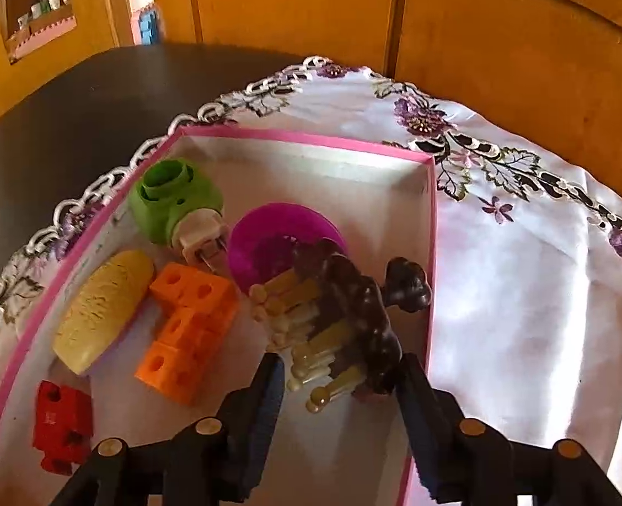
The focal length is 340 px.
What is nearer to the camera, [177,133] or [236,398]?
[236,398]

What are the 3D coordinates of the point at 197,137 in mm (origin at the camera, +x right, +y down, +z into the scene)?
(-85, -86, 231)

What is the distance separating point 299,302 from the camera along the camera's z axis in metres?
0.109

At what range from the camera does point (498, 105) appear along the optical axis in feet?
1.049

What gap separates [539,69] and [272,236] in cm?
33.6

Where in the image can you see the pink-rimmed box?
(433,273)

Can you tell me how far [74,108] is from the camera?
38.2cm

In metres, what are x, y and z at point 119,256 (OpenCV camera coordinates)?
(-0.100, 0.000, 0.157)

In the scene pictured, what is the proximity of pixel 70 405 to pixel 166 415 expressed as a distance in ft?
0.162

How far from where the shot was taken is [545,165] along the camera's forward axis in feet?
0.820

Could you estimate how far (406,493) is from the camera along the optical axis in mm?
86

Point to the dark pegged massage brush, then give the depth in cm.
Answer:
(347, 323), 9.8 cm

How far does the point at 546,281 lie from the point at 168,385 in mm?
214

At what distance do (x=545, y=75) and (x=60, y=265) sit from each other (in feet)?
1.535

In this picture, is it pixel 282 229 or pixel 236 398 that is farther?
pixel 282 229

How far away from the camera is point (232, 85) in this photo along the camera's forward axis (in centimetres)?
34.5

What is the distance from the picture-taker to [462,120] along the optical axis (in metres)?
0.297

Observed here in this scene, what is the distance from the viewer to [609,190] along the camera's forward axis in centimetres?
23.8

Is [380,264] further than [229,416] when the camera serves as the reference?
Yes
